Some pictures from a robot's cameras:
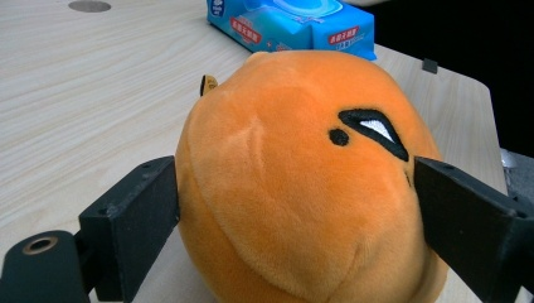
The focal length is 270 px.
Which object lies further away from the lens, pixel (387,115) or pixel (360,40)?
Pixel (360,40)
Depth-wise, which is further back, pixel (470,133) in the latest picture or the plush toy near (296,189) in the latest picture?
Pixel (470,133) in the latest picture
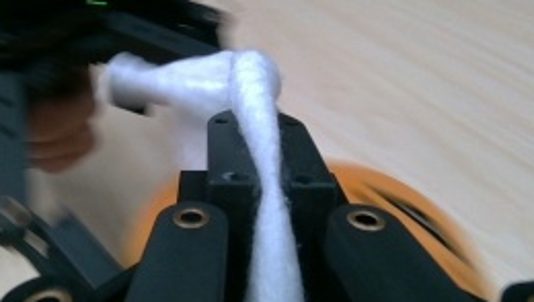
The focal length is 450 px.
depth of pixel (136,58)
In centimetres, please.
Approx. 16 cm
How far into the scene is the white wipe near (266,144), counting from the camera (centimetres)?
Approx. 9 cm
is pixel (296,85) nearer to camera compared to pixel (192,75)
No
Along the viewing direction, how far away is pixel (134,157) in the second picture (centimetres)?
Approx. 28 cm
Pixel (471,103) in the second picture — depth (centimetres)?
Approx. 31 cm
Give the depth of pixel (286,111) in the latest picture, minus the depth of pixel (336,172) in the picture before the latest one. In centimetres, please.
23 cm
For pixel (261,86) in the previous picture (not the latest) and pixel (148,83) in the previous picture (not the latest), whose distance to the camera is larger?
Pixel (148,83) in the previous picture (not the latest)
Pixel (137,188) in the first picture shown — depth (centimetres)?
Approx. 7 cm
